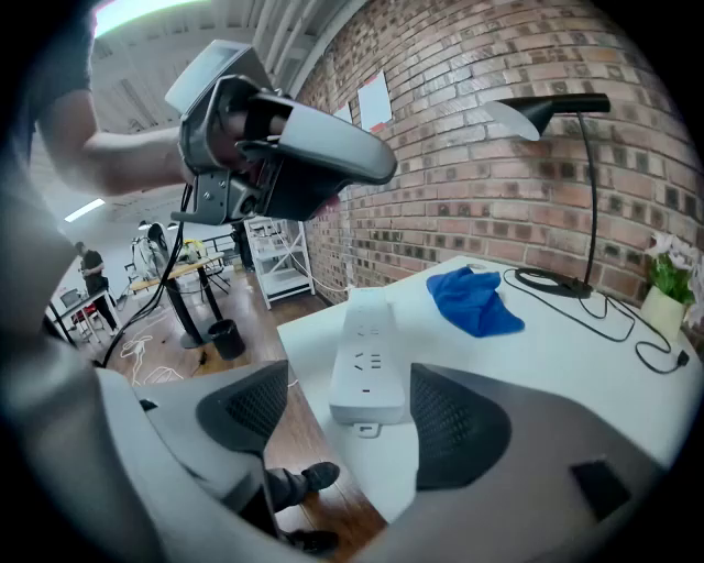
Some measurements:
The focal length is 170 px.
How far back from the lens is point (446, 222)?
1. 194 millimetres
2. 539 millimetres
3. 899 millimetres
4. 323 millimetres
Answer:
2. 539 millimetres
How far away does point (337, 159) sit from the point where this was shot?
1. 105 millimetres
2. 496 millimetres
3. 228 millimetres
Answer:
1. 105 millimetres
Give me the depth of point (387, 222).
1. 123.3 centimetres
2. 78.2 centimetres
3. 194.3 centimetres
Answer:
2. 78.2 centimetres
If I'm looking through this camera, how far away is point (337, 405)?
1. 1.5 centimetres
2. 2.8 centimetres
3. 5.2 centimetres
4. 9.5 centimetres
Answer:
4. 9.5 centimetres
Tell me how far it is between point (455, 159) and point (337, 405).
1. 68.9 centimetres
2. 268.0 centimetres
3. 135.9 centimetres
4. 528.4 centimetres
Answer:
1. 68.9 centimetres
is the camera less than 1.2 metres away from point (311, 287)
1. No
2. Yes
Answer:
1. No
